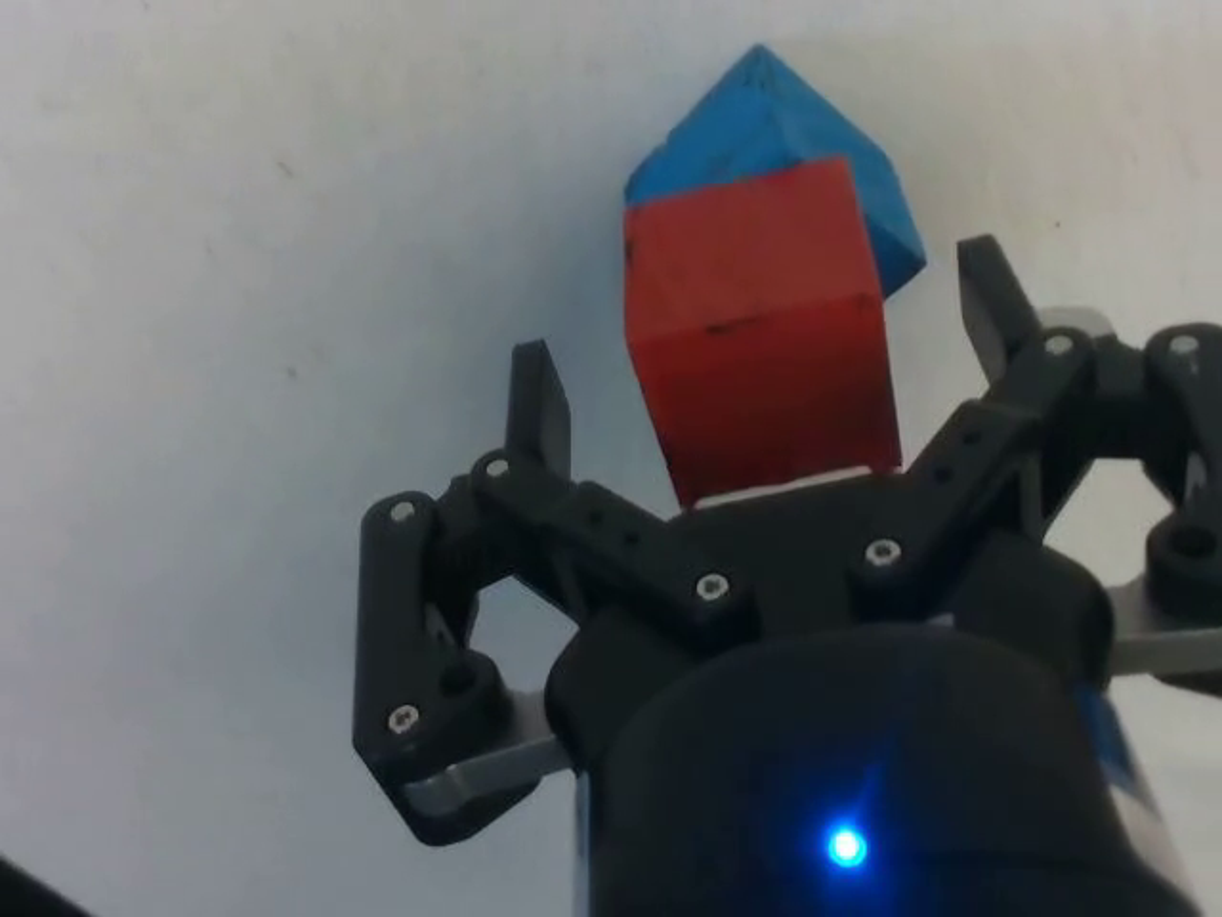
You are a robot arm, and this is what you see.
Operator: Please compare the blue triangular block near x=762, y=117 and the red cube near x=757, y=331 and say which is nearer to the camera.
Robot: The red cube.
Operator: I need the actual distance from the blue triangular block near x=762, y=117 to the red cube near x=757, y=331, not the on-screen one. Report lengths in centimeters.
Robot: Around 6.5 cm.
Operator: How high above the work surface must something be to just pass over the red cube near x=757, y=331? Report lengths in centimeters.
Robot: Around 10.0 cm.
